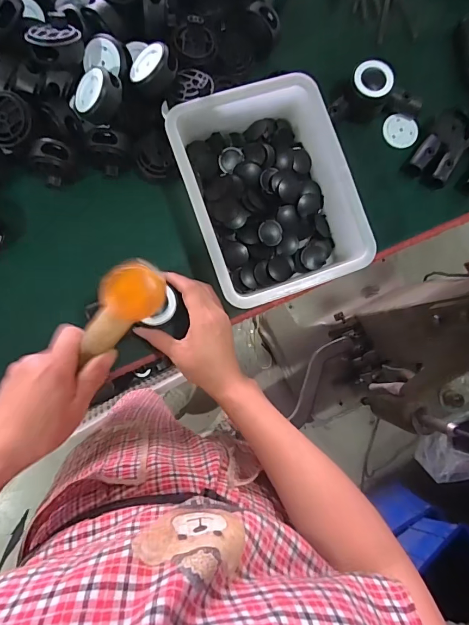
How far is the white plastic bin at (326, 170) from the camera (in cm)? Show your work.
Opposite edges: (234, 87), (306, 290)
Real span ≈ 25.6 cm
Span in pixels = sqrt((306 - 234)^2 + (290 - 87)^2) = 215 px
Focal length ≈ 390 px
Distance from the camera = focal length * real span / span in pixels = 390 * 25.6 / 215 = 46.4 cm
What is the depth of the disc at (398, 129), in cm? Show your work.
Opposite edges: (382, 131), (418, 131)
Real span ≈ 4.9 cm
Span in pixels = 418 - 382 = 36 px
Distance from the camera = focal length * real span / span in pixels = 390 * 4.9 / 36 = 53.1 cm
